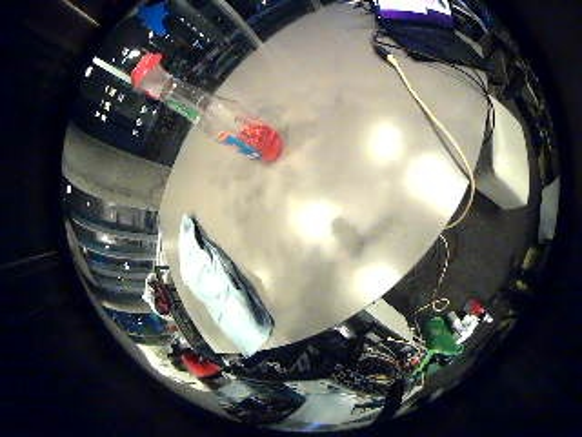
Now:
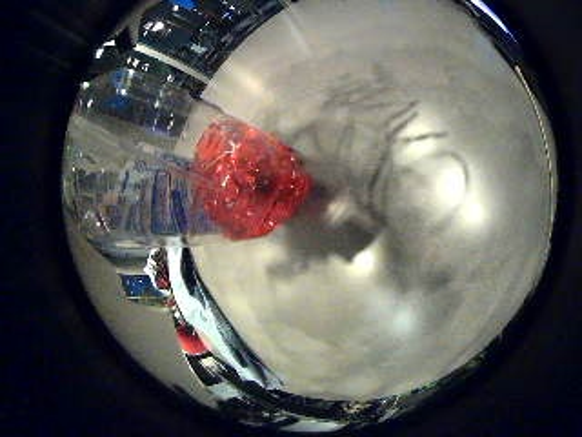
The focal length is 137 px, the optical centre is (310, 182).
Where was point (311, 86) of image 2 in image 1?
[267, 118]
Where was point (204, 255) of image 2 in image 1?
[215, 215]
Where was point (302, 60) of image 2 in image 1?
[263, 105]
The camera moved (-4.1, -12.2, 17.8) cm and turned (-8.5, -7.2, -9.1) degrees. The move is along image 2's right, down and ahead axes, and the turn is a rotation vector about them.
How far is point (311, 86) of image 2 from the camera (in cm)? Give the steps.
Same point in image 1: (267, 118)
Lens distortion: too large to triangulate
Depth by eye ≈ 12.3 cm
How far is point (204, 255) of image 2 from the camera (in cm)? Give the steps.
Same point in image 1: (215, 215)
Lens distortion: too large to triangulate
Depth by eye ≈ 17.7 cm
